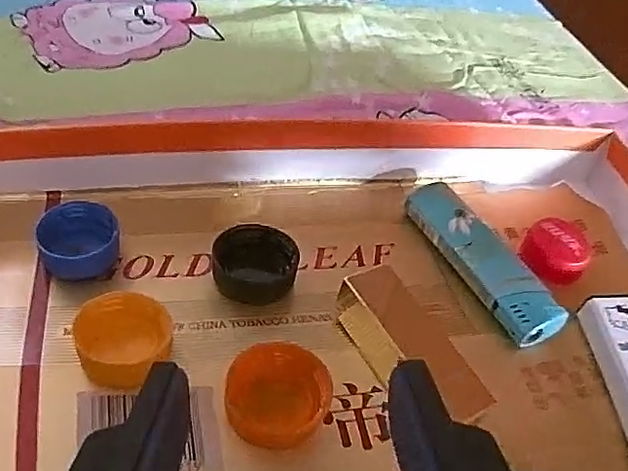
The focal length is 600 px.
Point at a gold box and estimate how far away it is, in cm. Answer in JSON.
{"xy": [412, 340], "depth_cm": 17.5}
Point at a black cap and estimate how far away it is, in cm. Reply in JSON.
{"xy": [256, 261], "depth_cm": 21.0}
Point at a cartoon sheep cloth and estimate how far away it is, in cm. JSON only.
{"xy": [201, 28], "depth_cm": 35.1}
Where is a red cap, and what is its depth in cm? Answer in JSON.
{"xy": [554, 247], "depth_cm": 23.0}
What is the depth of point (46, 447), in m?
0.150
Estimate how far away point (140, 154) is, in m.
0.228
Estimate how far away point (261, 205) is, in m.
0.240
